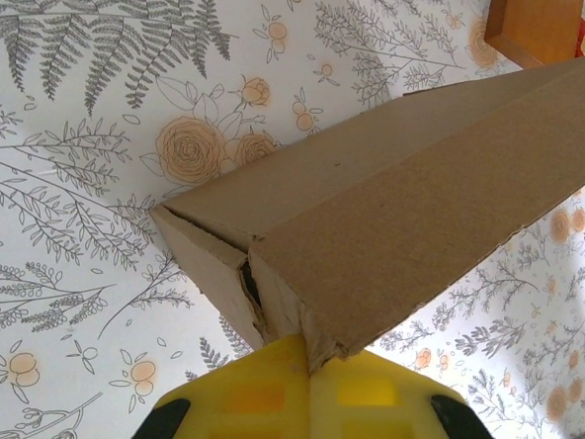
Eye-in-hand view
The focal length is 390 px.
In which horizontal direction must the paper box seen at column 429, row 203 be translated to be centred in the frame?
Left
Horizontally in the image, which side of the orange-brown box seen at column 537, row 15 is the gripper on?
Left
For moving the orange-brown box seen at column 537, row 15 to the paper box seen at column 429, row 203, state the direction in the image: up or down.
Down
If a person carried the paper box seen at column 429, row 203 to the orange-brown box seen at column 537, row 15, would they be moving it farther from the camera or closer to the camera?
Farther
